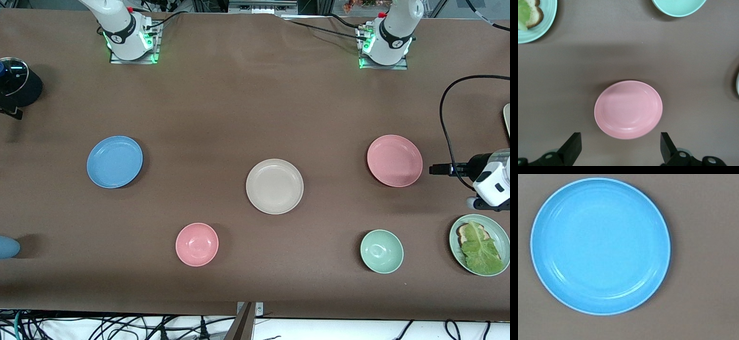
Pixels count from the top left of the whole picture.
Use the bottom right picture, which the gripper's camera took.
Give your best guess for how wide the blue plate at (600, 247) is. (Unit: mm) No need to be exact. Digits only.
203
